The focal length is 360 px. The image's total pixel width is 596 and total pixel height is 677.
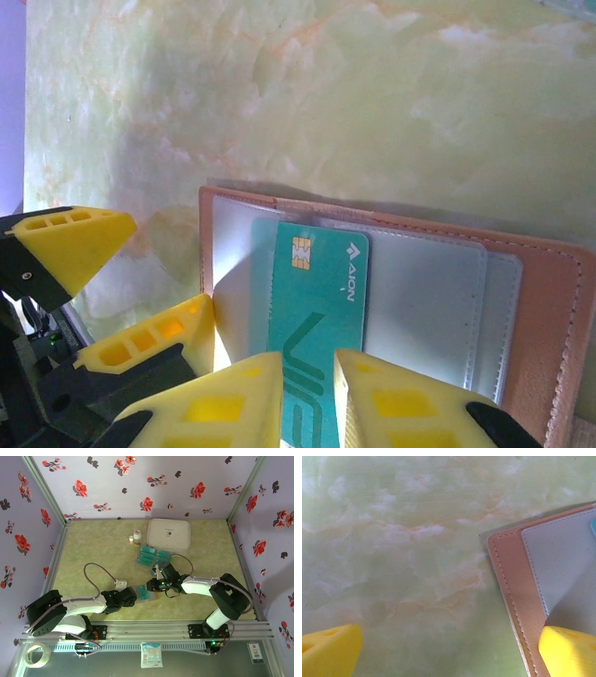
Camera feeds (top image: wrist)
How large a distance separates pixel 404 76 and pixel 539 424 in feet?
0.34

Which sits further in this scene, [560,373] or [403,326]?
[403,326]

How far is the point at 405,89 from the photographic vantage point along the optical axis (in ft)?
0.37

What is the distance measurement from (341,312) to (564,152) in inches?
3.15

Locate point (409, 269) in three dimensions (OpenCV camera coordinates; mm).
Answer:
(34, 14, 113)

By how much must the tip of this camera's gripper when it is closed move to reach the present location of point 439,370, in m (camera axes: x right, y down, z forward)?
(0.040, 0.007, 0.015)

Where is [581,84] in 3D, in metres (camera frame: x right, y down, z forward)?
(0.065, -0.032, 0.083)

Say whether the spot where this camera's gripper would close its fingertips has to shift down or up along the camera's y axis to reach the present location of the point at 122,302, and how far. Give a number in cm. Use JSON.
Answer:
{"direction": "down", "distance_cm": 2.2}

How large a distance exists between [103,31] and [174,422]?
0.31 meters

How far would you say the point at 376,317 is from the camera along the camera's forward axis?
0.12m

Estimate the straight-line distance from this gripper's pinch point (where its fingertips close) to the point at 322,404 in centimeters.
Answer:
4.9

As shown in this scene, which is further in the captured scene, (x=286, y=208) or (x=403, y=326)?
(x=286, y=208)

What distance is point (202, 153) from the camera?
7.48 inches

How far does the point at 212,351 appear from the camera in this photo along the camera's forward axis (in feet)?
0.57

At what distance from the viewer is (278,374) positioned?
0.271 feet

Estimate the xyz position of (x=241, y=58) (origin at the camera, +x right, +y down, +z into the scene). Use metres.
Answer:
(-0.027, -0.076, 0.165)

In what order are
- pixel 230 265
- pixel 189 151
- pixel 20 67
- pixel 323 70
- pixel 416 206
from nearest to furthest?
pixel 416 206, pixel 323 70, pixel 230 265, pixel 189 151, pixel 20 67

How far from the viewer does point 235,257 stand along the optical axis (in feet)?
0.55

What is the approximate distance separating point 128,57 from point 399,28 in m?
0.20

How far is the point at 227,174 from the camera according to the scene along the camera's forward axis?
176 millimetres

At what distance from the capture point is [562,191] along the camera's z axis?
87 millimetres

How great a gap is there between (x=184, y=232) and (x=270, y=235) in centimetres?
7.7

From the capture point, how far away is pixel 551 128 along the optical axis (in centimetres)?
8.8

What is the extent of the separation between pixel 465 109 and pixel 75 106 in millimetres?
347

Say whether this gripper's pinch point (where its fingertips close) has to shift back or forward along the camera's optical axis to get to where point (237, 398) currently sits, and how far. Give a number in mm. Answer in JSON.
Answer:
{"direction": "back", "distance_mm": 23}

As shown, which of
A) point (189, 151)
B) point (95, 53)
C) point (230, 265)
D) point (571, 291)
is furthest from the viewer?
point (95, 53)

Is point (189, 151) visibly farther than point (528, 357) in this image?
Yes
